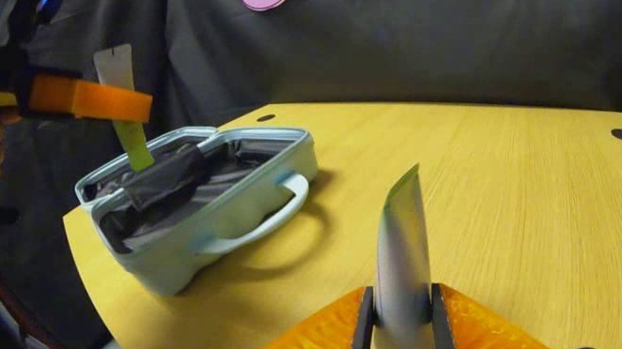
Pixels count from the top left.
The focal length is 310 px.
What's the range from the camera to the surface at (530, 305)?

The camera is 17.2 cm from the surface at (530, 305).

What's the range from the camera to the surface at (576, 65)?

The camera is 40.1 cm from the surface at (576, 65).

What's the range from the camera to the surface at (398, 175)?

The camera is 40.8 cm from the surface at (398, 175).

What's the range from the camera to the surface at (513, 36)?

The camera is 45.5 cm from the surface at (513, 36).

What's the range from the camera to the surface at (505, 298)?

The camera is 18.9 cm from the surface at (505, 298).

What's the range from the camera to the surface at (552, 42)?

The camera is 41.0 cm from the surface at (552, 42).

